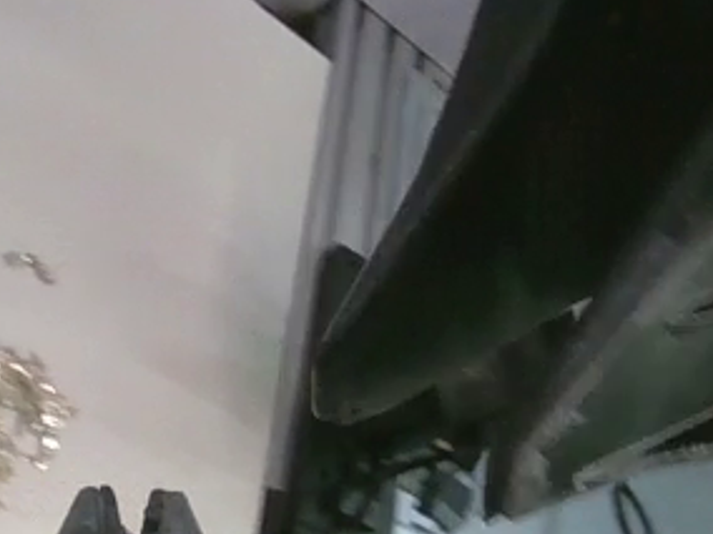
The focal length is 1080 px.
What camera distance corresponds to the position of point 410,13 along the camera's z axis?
0.791 meters

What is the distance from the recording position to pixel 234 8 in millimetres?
686

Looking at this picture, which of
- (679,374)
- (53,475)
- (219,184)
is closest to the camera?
(679,374)

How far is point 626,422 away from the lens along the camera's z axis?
6.48 inches

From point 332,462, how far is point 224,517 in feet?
0.245

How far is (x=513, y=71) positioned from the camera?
192 mm

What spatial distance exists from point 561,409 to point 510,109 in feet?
0.190

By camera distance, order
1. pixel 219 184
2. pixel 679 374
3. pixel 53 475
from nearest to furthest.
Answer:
1. pixel 679 374
2. pixel 53 475
3. pixel 219 184

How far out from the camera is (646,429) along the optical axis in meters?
0.168

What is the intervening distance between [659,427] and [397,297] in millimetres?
44

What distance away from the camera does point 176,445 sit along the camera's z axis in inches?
20.32

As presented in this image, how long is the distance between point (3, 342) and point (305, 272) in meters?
0.214

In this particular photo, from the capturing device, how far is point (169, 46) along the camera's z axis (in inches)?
24.73

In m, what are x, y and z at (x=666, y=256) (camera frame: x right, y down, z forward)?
(0.041, -0.001, 0.159)

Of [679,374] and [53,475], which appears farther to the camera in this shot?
[53,475]

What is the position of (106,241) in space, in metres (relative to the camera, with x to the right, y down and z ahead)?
(-0.126, -0.013, 0.535)

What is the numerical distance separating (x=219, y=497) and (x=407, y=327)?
36.4 centimetres

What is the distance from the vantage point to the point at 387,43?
0.788 m

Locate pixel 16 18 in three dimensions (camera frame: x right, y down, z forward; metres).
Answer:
(-0.176, -0.129, 0.551)

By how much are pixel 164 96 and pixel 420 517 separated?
0.910 ft

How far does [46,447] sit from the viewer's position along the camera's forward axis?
460 millimetres

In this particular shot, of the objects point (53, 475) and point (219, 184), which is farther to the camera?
point (219, 184)
